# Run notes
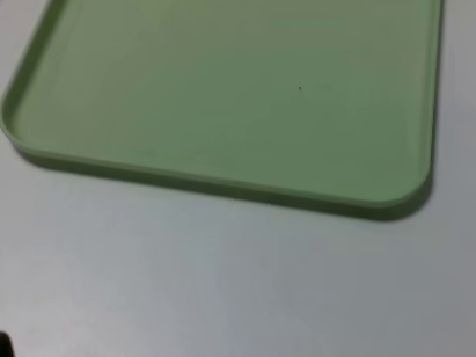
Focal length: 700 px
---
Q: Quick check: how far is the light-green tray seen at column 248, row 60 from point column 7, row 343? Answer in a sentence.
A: The estimated distance from point column 7, row 343 to the light-green tray seen at column 248, row 60 is 35.3 centimetres.
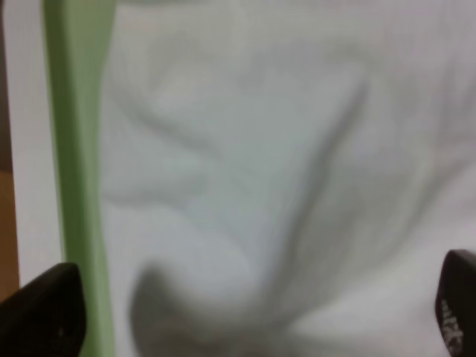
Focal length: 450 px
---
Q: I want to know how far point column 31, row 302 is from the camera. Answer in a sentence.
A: In this image, the depth of point column 31, row 302 is roughly 9.9 centimetres.
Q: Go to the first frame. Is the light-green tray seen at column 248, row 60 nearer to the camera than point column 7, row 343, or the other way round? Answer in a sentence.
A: Of the two, point column 7, row 343 and the light-green tray seen at column 248, row 60, the one nearest the camera is point column 7, row 343.
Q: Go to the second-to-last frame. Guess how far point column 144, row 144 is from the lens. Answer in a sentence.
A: Point column 144, row 144 sits 42.5 centimetres from the camera.
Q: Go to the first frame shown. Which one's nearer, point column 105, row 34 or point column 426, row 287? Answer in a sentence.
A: In the comparison between point column 105, row 34 and point column 426, row 287, the closer to the camera is point column 426, row 287.
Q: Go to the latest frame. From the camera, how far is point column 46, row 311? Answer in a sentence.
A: The range from the camera to point column 46, row 311 is 10.3 centimetres.
